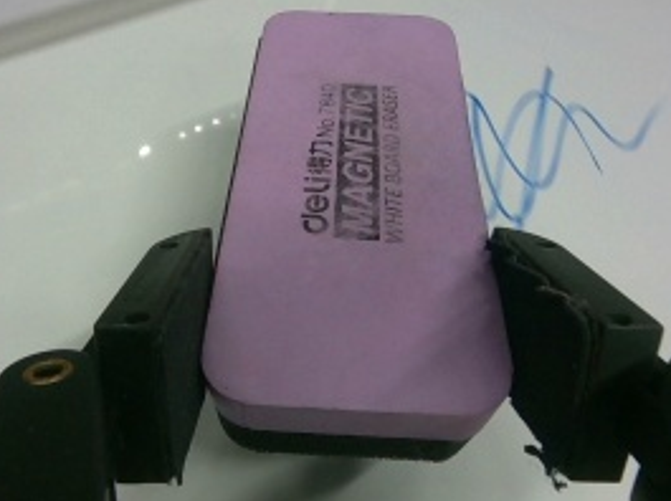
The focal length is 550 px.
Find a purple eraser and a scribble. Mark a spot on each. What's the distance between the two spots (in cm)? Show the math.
Purple eraser: at (355, 342), depth ~ 8.4 cm
Scribble: at (535, 170), depth ~ 18.7 cm
Offset across the image ~ 8.3 cm
Depth offset = 18.7 - 8.4 = 10.3 cm
Distance = sqrt(offset across the image**2 + depth offset**2) = sqrt(8.3**2 + 10.3**2) = 13.2 cm
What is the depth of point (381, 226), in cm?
9.5
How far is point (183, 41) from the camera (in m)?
0.203
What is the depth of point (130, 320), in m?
0.071
